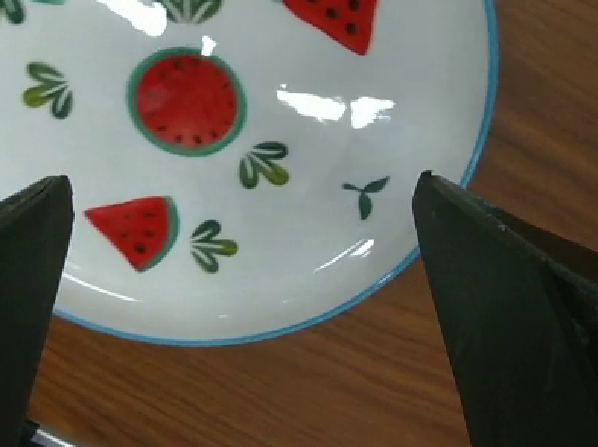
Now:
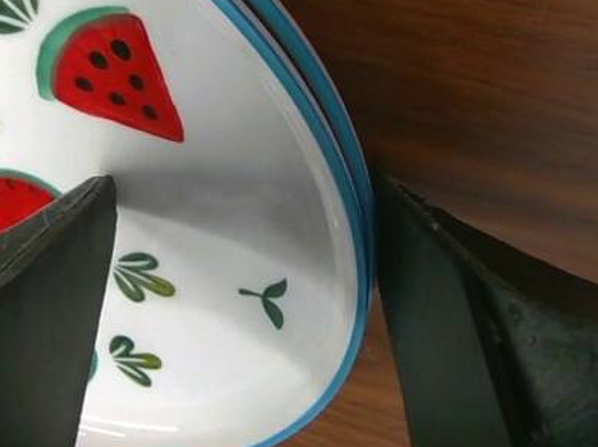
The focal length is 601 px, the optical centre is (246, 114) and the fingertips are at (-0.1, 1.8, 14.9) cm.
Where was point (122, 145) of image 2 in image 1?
[314, 48]
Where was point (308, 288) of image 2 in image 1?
[404, 186]
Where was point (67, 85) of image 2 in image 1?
out of view
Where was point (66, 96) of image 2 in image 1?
[291, 1]
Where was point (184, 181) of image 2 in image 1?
[347, 87]
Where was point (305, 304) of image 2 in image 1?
[394, 200]
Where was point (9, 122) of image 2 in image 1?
[229, 11]
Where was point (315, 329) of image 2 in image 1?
[395, 222]
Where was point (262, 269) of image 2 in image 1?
[373, 168]
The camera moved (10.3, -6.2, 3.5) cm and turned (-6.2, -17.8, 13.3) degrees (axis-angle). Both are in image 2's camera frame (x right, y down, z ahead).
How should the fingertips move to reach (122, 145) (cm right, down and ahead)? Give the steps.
Same point in image 1: (314, 48)
Lens distortion: small
With the camera's turn undone = (314, 48) rotated by (6.2, 17.8, -13.3) degrees = (491, -66)
Disparity in x = 491 − 122 = 369 px
Pixels from centre = 491 − 246 = 245 px
Depth = (focal length × move right − pixels from centre × move ahead) ÷ disparity = (601 × 10.3 − 245 × 3.5) ÷ 369 = (6190.3 − 857.5) ÷ 369 = 5332.8 ÷ 369 = 14.5 cm
Right of the camera = (x − centre x) × depth ÷ focal length = (122 − 246) × 14.5 ÷ 601 = -3.0 cm
Down from the camera = (y − centre y) × depth ÷ focal length = (145 − 114) × 14.5 ÷ 601 = 0.7 cm
Offset = (right, down, depth) − fingertips = (-3.0, 0.7, 14.5) − (-0.1, 1.8, 14.9) = (-2.9, -1.1, -0.4) cm
Between the fingers? maybe
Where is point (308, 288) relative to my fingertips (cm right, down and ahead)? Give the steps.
Same point in image 1: (404, 186)
Lens distortion: small
With the camera's turn undone = (404, 186) rotated by (6.2, 17.8, -13.3) degrees = (634, 59)
Disparity in x = 634 − 308 = 326 px
Pixels from centre = 634 − 246 = 388 px
Depth = (focal length × move right − pixels from centre × move ahead) ÷ disparity = (601 × 10.3 − 388 × 3.5) ÷ 326 = (6190.3 − 1358) ÷ 326 = 4832.3 ÷ 326 = 14.8 cm
Right of the camera = (x − centre x) × depth ÷ focal length = (308 − 246) × 14.8 ÷ 601 = 1.5 cm
Down from the camera = (y − centre y) × depth ÷ focal length = (288 − 114) × 14.8 ÷ 601 = 4.3 cm
Offset = (right, down, depth) − fingertips = (1.5, 4.3, 14.8) − (-0.1, 1.8, 14.9) = (1.6, 2.5, -0.1) cm
Between the fingers? maybe
